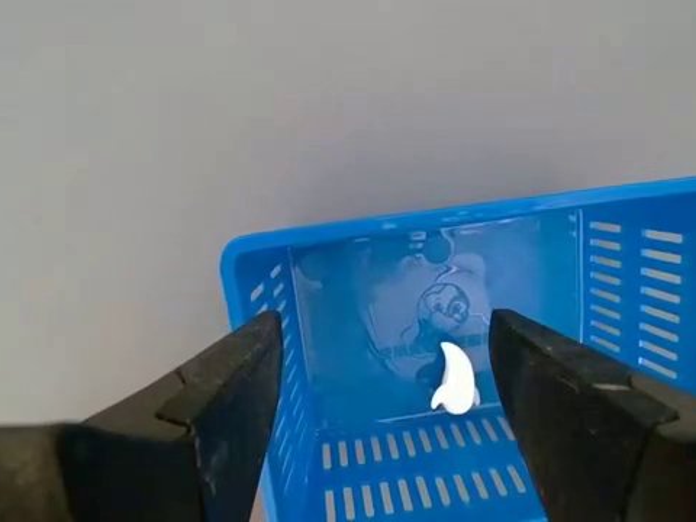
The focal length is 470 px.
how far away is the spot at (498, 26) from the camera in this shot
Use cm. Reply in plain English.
The distance from the camera to the spot at (498, 26) is 17.9 centimetres.
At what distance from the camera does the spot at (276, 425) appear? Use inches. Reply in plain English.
The z-distance from the camera to the spot at (276, 425) is 6.1 inches.
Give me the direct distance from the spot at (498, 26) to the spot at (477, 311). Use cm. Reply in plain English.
The real-world distance between the spot at (498, 26) and the spot at (477, 311) is approximately 11.2 centimetres.
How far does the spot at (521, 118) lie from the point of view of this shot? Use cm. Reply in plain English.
The distance between the lens and the spot at (521, 118) is 18.7 centimetres.
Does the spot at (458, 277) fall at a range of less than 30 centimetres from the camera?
yes
